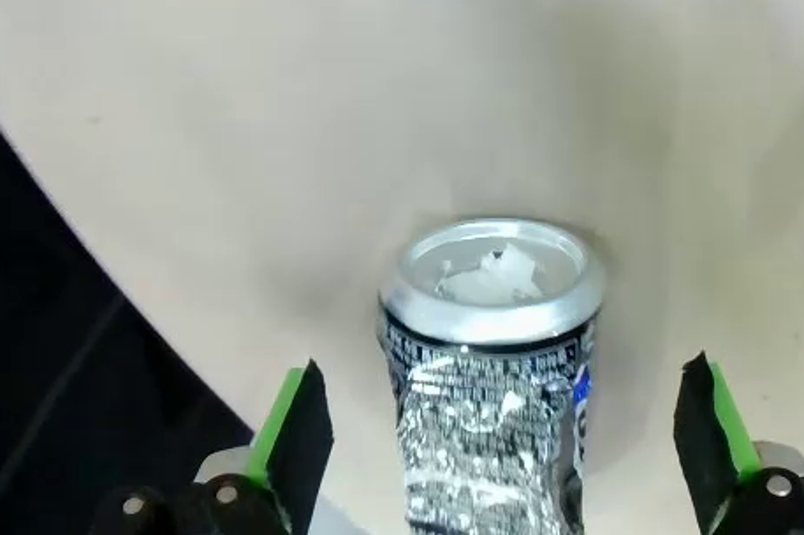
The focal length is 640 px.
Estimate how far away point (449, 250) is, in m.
0.149
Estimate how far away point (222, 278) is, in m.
0.197
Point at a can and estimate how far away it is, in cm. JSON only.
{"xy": [489, 301], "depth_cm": 13.2}
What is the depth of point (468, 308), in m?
0.127
